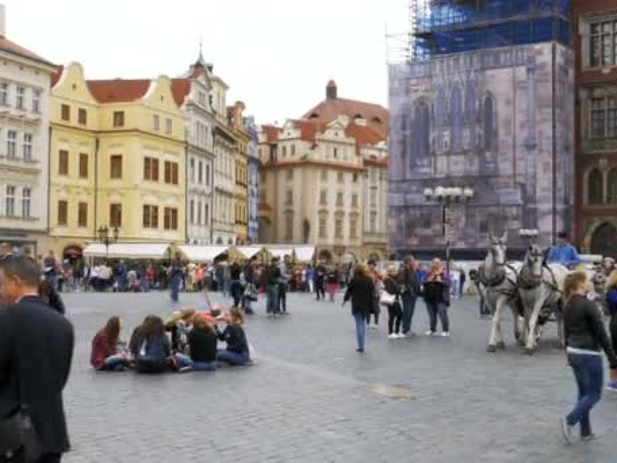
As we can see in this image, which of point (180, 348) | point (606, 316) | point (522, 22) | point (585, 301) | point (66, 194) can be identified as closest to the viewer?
point (585, 301)

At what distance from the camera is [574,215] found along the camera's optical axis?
188 feet

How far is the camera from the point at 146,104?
74357 millimetres

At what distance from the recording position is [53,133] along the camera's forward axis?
69.4 m

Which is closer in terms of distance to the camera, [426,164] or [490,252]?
[490,252]

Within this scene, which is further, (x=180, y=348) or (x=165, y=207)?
(x=165, y=207)

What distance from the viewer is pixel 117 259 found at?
212 ft

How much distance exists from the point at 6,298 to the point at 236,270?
29419 millimetres

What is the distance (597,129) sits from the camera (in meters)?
57.7

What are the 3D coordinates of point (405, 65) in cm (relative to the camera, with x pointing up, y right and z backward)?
(914, 533, -5920)

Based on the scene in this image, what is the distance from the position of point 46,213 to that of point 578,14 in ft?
112

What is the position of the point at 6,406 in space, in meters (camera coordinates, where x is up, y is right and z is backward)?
(-0.97, -1.68, -6.03)

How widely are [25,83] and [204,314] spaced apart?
50.5 meters

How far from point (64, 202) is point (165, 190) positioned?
886 centimetres

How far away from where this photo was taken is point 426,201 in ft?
191

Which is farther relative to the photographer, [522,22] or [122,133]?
[122,133]

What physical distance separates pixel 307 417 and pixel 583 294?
3380mm

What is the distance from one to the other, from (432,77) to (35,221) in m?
26.3

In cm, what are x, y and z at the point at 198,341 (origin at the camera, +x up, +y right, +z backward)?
(-175, -175, -1718)

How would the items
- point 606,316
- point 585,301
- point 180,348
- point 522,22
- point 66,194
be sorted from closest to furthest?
1. point 585,301
2. point 180,348
3. point 606,316
4. point 522,22
5. point 66,194

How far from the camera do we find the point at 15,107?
64818mm

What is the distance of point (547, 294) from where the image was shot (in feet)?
67.2

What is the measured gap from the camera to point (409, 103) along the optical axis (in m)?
59.1
